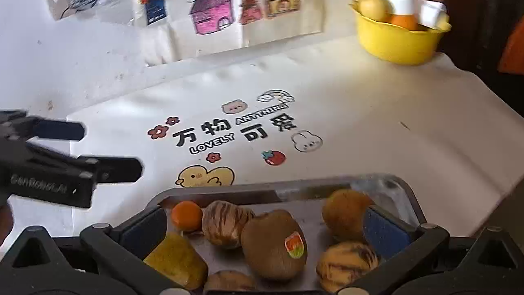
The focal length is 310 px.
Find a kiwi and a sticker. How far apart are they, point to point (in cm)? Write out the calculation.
Kiwi: pixel (273, 242), depth ≈ 24.7 cm
Sticker: pixel (293, 242), depth ≈ 24.8 cm
Offset across the image ≈ 1.7 cm
Depth offset = 24.8 − 24.7 = 0.1 cm
Straight-line distance = √(offset across the image² + depth offset²) = √(1.7² + 0.1²) = 1.7 cm
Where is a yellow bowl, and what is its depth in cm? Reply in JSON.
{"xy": [393, 44], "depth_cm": 51.8}
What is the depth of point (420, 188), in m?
0.339
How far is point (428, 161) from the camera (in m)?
0.371
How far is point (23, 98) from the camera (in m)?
0.423
